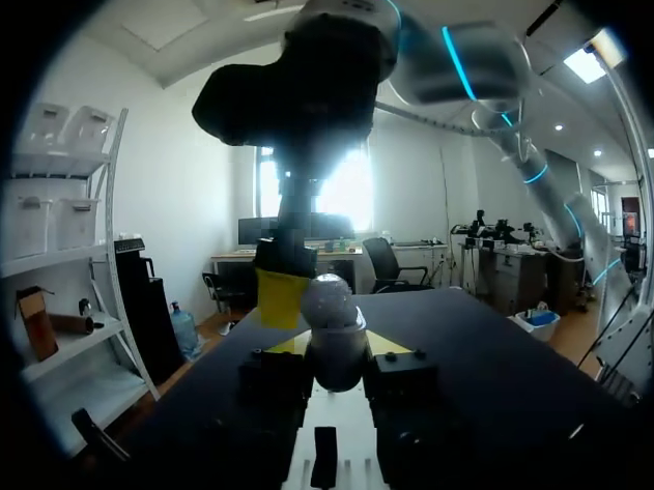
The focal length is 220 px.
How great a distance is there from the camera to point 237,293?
197.0 cm

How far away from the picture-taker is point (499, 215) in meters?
2.37

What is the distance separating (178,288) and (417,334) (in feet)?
7.21

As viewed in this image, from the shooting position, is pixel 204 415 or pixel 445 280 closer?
pixel 204 415

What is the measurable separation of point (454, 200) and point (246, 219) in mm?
2962

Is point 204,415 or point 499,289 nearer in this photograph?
point 204,415

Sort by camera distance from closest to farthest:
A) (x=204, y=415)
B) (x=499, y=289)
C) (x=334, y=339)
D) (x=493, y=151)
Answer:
(x=334, y=339)
(x=204, y=415)
(x=499, y=289)
(x=493, y=151)

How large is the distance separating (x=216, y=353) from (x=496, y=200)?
3406 mm

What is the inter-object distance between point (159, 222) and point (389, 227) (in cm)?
270.2

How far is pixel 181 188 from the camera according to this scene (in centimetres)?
187.0

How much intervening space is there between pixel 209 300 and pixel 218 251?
2.079ft

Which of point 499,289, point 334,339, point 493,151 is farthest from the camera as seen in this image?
point 493,151

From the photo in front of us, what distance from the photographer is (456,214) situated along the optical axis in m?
2.76

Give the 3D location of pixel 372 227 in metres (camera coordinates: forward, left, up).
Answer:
(2.847, -0.602, 0.235)

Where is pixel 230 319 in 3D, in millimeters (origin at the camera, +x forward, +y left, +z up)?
(2234, 1116, -846)

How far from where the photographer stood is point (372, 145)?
275.8 centimetres

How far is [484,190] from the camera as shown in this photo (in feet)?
7.86

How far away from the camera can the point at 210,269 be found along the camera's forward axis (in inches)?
92.67

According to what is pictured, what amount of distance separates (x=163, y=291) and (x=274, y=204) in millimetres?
2063

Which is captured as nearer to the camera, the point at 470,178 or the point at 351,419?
the point at 351,419

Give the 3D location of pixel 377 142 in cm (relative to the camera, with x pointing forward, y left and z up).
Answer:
(274.8, -69.1, 143.5)

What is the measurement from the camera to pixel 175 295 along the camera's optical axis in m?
1.74

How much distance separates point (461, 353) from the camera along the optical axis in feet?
0.97
